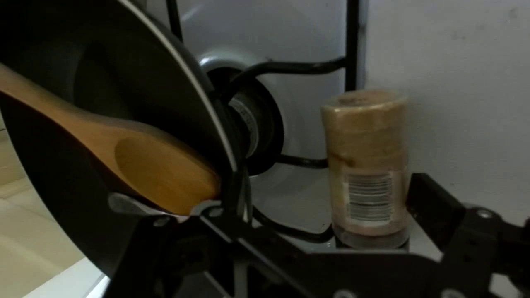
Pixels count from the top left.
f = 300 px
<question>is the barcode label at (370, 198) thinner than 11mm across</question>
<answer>No.</answer>
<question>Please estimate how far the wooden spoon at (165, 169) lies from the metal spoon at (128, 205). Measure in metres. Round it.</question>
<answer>0.10</answer>
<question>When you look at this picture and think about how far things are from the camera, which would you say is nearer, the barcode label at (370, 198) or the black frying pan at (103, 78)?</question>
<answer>barcode label</answer>
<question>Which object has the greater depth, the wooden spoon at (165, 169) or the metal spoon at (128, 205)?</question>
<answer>metal spoon</answer>
